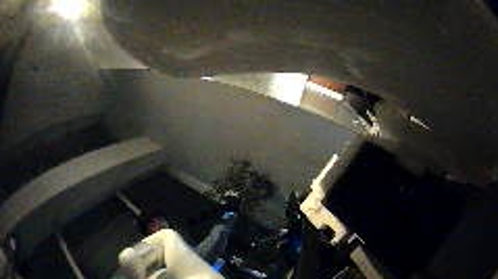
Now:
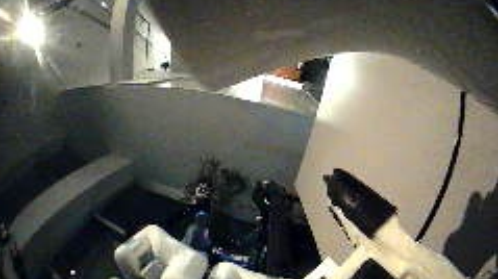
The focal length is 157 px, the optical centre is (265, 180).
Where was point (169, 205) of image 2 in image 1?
[196, 200]
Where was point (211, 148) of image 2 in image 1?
[244, 147]
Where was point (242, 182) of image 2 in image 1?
[270, 187]
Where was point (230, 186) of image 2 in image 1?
[257, 189]
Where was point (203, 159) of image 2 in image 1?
[234, 157]
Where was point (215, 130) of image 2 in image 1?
[252, 129]
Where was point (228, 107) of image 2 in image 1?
[266, 108]
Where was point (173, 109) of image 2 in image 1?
[212, 102]
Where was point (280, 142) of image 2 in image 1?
[317, 152]
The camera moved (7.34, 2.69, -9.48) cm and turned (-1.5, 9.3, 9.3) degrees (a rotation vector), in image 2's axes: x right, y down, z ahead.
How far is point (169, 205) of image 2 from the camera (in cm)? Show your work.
Match in image 1: (196, 200)
Lens distortion: too large to triangulate
Depth ~ 264.5 cm
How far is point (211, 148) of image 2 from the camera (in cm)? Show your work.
Match in image 1: (244, 147)
Lens distortion: small
With the camera's turn undone = (244, 147) rotated by (1.5, -9.3, -9.3) degrees = (211, 147)
Parallax in y = 147 - 148 = -1 px, too small to triangulate
Depth ~ 224.1 cm
